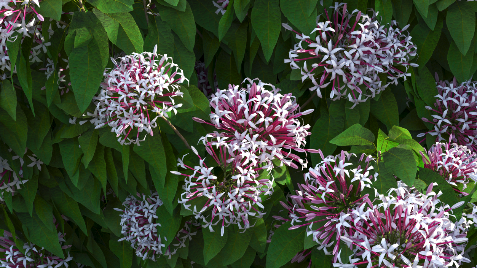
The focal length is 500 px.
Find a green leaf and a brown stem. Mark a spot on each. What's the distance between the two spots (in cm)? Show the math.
Green leaf: pixel (86, 73), depth ≈ 81.5 cm
Brown stem: pixel (176, 132), depth ≈ 85.5 cm
Difference across the image ≈ 17.2 cm
Depth difference = 85.5 - 81.5 = 4.0 cm
Distance = √(difference across the image² + depth difference²) = √(17.2² + 4.0²) = 17.7 cm
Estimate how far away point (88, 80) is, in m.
0.813
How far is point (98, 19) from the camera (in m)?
0.825
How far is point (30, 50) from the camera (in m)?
0.888
